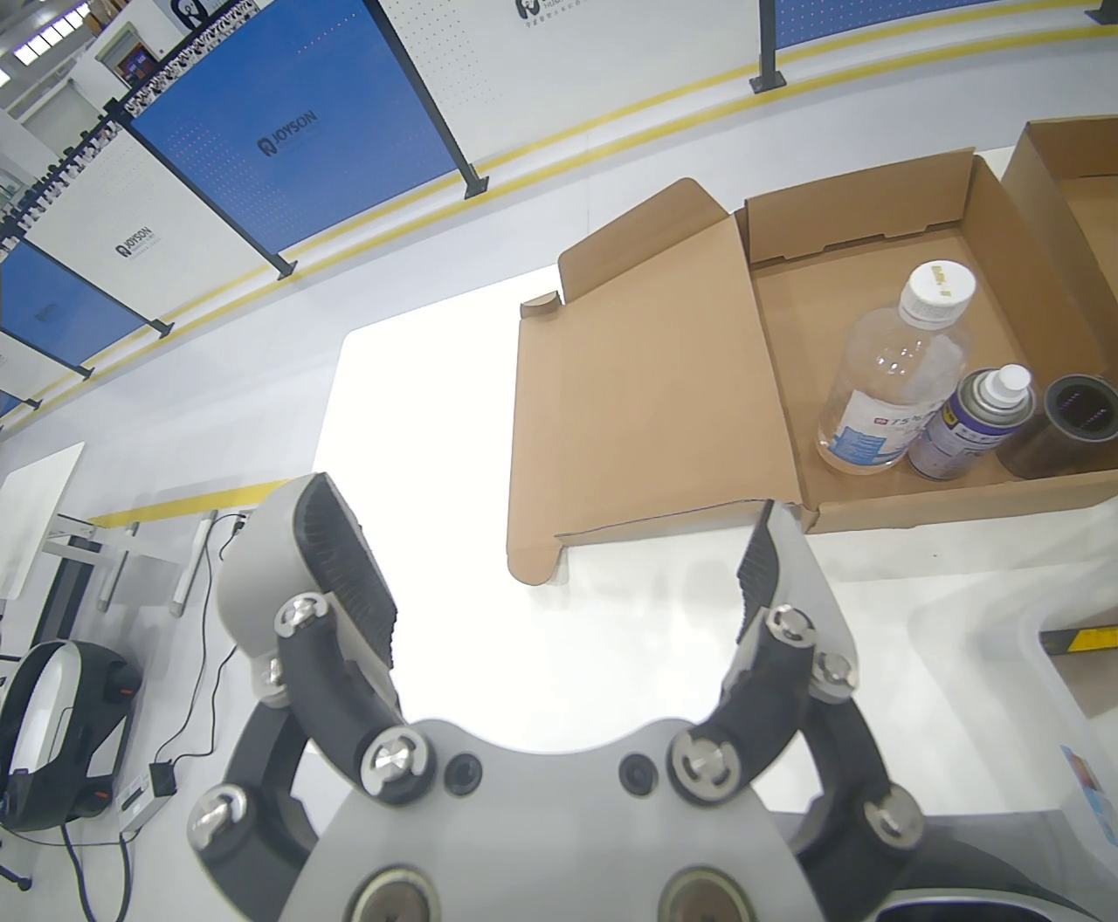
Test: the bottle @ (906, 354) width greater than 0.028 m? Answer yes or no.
Yes.
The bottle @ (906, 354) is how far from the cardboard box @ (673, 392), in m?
0.180 m.
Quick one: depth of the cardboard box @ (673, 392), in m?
0.381 m.
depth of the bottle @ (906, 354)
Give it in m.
0.224 m.
